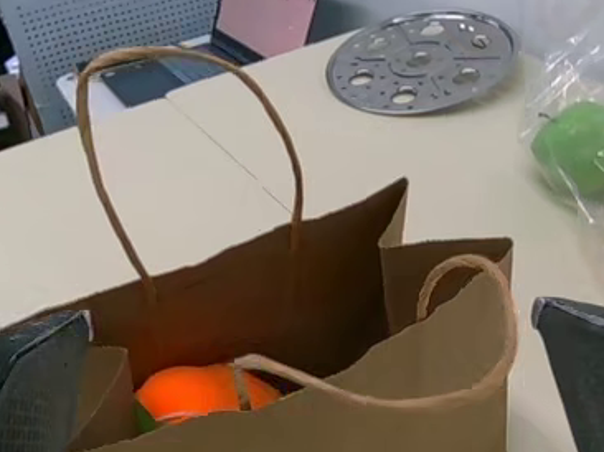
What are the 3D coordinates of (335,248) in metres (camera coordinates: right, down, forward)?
(0.015, 0.011, 0.312)

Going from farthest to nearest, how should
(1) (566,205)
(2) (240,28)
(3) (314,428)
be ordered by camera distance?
1. (2) (240,28)
2. (1) (566,205)
3. (3) (314,428)

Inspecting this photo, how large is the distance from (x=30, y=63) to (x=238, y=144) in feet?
2.63

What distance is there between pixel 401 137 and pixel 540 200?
15.3cm

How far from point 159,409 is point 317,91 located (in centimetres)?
52.0

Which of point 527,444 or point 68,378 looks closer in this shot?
point 68,378

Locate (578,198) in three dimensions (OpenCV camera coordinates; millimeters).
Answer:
(214, -20, 524)

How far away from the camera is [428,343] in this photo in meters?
0.26

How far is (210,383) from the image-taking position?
292 mm

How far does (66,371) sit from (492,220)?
0.48 meters

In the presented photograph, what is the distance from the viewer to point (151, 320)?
0.29 m

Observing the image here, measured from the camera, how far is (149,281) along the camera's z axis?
0.28 m

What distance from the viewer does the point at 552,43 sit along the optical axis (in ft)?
1.91

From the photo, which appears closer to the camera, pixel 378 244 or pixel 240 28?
pixel 378 244

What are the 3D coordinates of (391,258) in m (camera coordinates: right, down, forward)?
(0.041, 0.015, 0.303)

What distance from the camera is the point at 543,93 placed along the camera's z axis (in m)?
0.57

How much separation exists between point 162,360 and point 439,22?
62.2 centimetres

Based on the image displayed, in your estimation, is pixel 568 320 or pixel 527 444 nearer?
pixel 568 320

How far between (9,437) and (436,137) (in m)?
0.60

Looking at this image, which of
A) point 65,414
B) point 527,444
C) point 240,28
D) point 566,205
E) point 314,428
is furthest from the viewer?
point 240,28

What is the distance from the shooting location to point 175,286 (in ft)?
0.93

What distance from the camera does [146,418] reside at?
27.7cm

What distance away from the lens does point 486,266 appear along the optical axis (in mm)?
265
